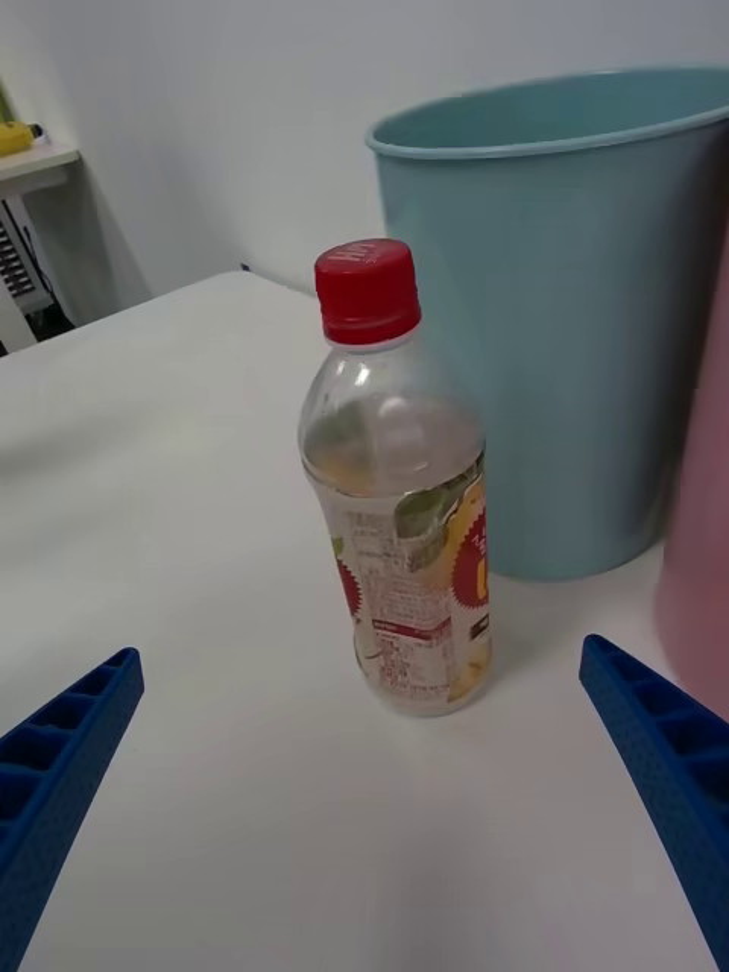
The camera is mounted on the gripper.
Does the width of the bottle exceed 80 mm? Write 1 for yes and 0 for no. 0
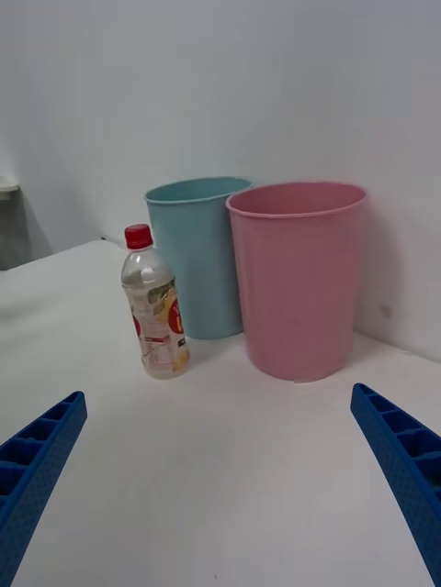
Does the width of the pink bin at [295, 275] exceed 65 mm? Write 1 for yes and 0 for no. 1
